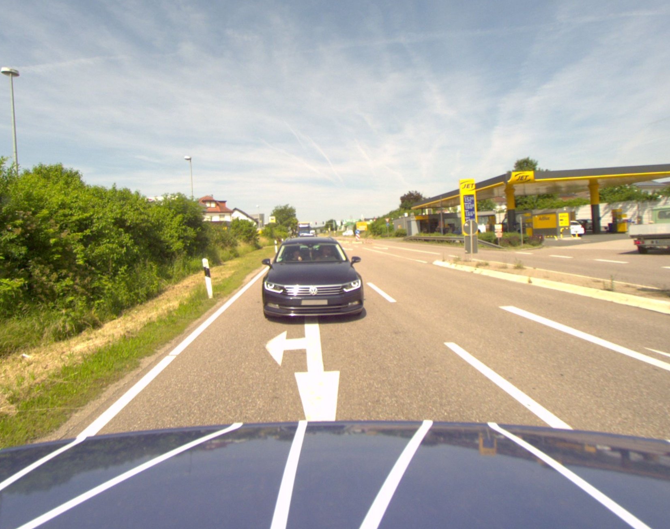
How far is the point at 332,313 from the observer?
6248mm

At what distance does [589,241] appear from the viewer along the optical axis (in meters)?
29.1

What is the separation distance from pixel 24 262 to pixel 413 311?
8426 mm

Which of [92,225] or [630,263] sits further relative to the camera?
[630,263]

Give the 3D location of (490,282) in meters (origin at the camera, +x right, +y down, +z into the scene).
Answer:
(4.51, 0.50, 11.41)

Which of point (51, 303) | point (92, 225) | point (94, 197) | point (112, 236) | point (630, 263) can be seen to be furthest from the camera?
point (630, 263)

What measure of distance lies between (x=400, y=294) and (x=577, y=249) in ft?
63.5

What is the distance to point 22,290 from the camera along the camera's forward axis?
256 inches

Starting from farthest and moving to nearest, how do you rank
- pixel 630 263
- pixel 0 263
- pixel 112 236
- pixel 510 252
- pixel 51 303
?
pixel 510 252, pixel 630 263, pixel 112 236, pixel 51 303, pixel 0 263

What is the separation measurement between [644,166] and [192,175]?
131 feet

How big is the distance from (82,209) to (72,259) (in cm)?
208

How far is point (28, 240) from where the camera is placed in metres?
7.53

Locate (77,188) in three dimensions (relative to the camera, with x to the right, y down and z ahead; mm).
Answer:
(-9026, -2658, 12013)

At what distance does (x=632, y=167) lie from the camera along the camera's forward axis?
3422 centimetres

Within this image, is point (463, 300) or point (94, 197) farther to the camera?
point (94, 197)

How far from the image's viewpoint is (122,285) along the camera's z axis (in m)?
10.1

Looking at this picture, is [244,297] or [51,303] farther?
[244,297]

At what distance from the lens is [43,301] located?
7646mm

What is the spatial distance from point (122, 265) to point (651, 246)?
21.1 m

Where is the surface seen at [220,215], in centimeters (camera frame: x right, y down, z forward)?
(-2316, -994, 7178)

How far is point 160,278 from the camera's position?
43.3ft

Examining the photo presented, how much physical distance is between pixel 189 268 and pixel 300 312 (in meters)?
11.5

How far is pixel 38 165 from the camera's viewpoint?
1163 centimetres
